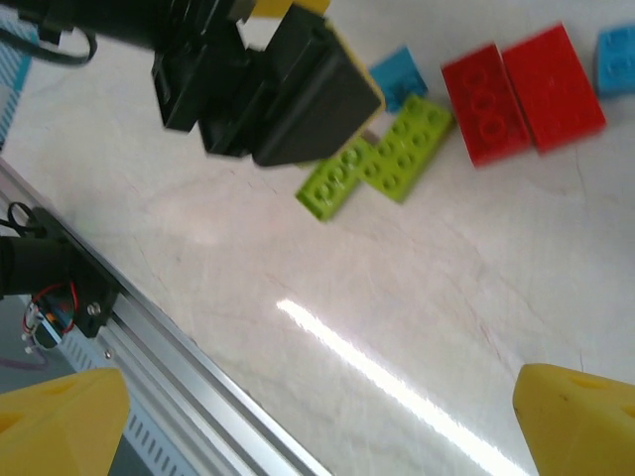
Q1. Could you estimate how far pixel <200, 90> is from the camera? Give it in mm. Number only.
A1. 141

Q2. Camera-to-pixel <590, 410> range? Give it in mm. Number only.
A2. 69

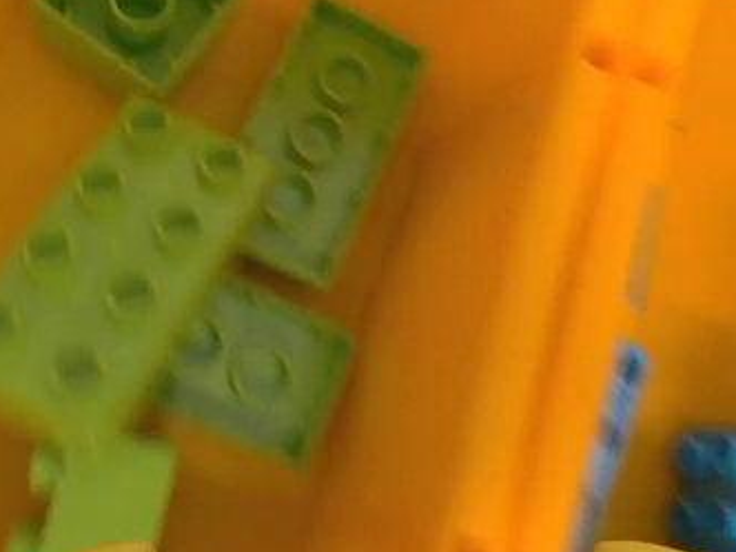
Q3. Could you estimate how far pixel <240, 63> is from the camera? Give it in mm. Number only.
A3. 204

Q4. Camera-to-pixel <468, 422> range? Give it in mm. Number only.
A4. 133

